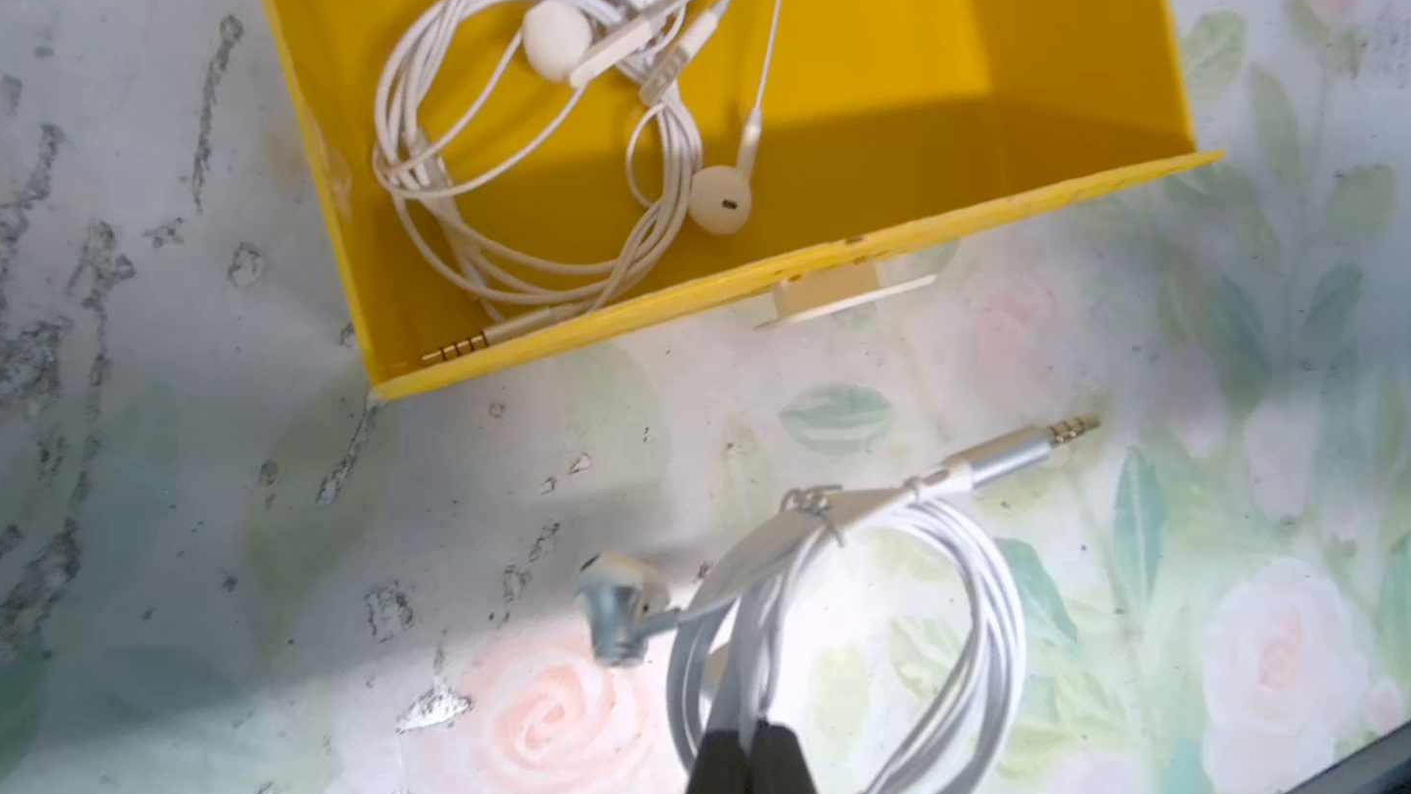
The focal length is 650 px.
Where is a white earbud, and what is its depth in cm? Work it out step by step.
Location: (556, 31)
Edge pixels: (533, 67), (574, 7)
Size in the image = √((574 - 533)² + (67 - 7)²) = 73 px
Actual size ≈ 1.6 cm
Depth = focal length · actual size / size in the image = 650 · 1.6 / 73 = 14.2 cm
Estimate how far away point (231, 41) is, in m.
0.14
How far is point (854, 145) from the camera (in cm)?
18.9
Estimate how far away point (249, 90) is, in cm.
14.3
